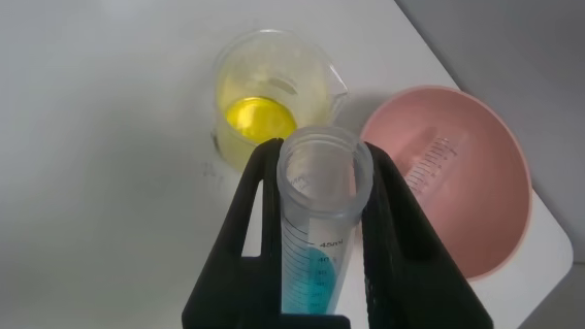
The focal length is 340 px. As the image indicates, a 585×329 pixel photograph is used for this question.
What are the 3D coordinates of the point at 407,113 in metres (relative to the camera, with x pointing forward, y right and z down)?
(0.286, 0.097, -0.043)

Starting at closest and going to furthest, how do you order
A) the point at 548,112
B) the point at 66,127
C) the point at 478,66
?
1. the point at 66,127
2. the point at 548,112
3. the point at 478,66

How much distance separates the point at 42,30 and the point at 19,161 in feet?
0.378

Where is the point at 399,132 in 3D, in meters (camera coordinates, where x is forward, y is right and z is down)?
(0.299, 0.096, -0.028)

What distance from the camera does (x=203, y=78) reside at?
30.4cm

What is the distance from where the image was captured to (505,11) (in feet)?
0.919

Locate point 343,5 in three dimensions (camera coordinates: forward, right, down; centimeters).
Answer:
(35.2, 5.3, -16.6)

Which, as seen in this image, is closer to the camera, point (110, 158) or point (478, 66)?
point (110, 158)

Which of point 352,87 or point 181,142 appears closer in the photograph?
point 181,142

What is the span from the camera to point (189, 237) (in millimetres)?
273

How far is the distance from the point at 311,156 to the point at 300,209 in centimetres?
2.4

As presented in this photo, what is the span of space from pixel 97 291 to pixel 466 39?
39.0 cm

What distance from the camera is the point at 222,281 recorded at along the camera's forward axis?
0.073 meters

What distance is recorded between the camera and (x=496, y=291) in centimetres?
32.4

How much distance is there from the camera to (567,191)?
1.065ft

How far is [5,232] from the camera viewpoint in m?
0.247

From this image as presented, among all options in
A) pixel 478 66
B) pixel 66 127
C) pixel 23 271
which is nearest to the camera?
pixel 23 271

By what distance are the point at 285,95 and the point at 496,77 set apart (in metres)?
0.204

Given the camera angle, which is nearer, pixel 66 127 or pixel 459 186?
pixel 66 127

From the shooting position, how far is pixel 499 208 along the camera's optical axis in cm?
27.7

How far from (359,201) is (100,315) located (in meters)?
0.245

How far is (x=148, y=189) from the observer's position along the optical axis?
0.274m

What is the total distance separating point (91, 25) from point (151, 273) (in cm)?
22.2
